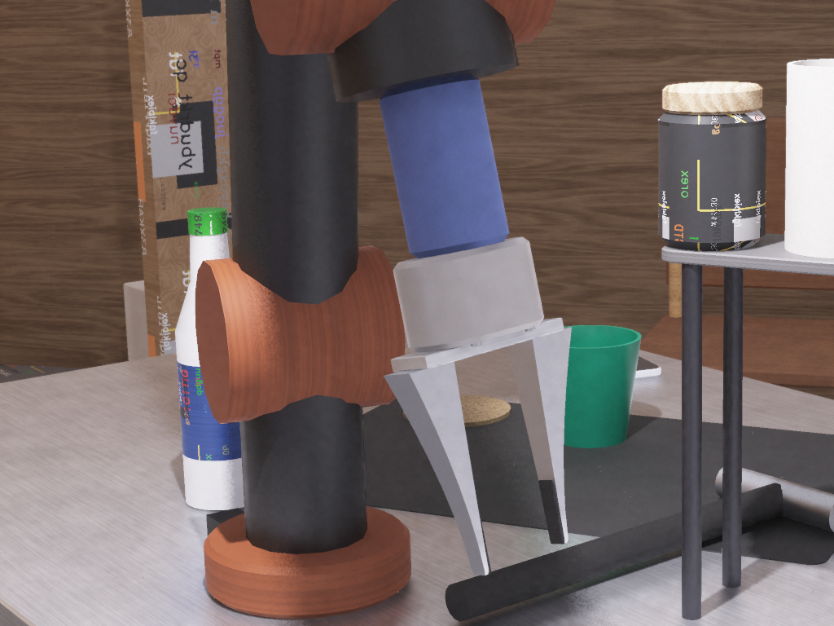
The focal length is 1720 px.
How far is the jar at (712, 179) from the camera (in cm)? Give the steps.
Real size ≈ 10.1 cm
Edge pixels: (712, 82), (712, 250)
Apparent size = 250 − 82 = 168 px
Depth = focal length × real size / apparent size = 1720 × 10.1 / 168 = 103.4 cm
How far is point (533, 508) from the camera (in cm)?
131.7
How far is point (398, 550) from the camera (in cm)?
114.6
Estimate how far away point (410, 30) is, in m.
0.723
